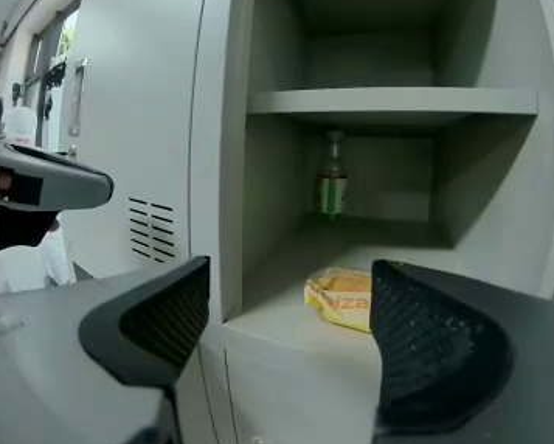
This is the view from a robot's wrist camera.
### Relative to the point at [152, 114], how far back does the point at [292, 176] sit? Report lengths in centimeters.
24.9 cm

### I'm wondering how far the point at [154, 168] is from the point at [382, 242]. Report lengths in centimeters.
36.7 cm

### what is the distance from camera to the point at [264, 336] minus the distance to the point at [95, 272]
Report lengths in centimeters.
-8.6 cm

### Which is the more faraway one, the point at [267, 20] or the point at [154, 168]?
the point at [267, 20]

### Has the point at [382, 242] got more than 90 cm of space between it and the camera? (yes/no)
no

